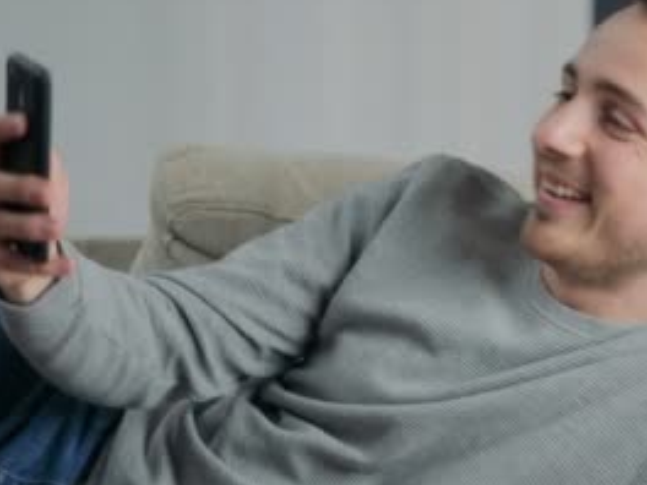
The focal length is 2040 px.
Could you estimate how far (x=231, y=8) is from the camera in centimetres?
474

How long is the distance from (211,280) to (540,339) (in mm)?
303

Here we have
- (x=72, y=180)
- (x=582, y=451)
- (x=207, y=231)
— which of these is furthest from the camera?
(x=72, y=180)

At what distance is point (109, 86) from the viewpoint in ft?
14.4

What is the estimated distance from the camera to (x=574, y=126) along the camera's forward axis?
1598 mm

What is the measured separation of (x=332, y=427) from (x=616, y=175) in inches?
12.3

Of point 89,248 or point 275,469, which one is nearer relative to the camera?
point 275,469

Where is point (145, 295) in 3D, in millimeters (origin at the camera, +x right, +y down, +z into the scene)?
(-148, 44, 1708)

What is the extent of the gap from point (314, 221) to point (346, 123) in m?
3.17

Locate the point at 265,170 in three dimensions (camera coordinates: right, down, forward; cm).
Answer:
(-6, -7, 208)

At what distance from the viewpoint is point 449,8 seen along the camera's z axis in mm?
4970

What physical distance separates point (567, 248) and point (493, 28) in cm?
344

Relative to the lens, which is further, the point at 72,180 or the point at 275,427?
the point at 72,180

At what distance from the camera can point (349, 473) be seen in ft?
5.31

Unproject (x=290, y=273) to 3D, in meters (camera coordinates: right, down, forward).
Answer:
(-0.03, 0.03, 1.79)

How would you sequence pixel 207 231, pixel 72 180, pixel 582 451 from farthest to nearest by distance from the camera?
1. pixel 72 180
2. pixel 207 231
3. pixel 582 451

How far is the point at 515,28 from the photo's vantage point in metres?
4.99

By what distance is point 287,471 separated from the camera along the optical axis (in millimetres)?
1648

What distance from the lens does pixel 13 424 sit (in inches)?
69.6

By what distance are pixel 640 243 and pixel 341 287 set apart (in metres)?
0.28

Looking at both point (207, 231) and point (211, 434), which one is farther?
point (207, 231)

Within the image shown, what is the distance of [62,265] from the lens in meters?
1.54

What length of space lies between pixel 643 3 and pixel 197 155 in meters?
0.64
